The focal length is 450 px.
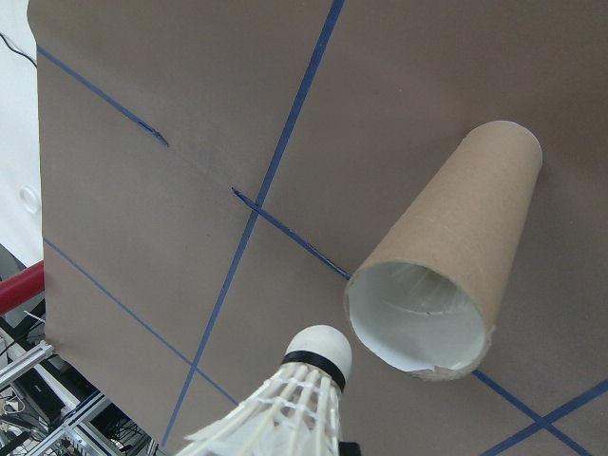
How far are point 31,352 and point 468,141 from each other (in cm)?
120.3

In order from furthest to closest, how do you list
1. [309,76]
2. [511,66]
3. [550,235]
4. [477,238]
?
[309,76]
[550,235]
[511,66]
[477,238]

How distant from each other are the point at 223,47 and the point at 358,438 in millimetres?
554

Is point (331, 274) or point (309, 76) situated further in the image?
point (331, 274)

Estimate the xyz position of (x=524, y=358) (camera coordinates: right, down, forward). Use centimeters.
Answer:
(22.2, 12.3, 44.7)

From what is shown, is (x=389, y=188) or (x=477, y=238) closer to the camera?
(x=477, y=238)

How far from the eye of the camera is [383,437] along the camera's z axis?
24.61 inches

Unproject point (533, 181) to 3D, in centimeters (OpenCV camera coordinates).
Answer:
(16.0, -3.8, 31.1)

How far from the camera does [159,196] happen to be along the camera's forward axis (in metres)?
0.629

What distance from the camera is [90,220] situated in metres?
0.758

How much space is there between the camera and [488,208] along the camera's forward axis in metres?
0.232

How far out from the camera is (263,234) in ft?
1.828

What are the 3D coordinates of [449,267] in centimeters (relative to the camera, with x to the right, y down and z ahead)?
(6.0, 1.3, 18.3)

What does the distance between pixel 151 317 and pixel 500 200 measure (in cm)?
70.2

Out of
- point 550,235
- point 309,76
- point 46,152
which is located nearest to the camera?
point 550,235

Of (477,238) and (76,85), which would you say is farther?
(76,85)

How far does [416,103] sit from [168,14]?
28.4cm

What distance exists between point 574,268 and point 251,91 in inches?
13.67

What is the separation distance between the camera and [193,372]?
0.824m

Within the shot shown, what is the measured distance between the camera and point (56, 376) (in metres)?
1.678

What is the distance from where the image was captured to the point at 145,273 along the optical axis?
2.452 ft

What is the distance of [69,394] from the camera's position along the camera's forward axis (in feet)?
5.498
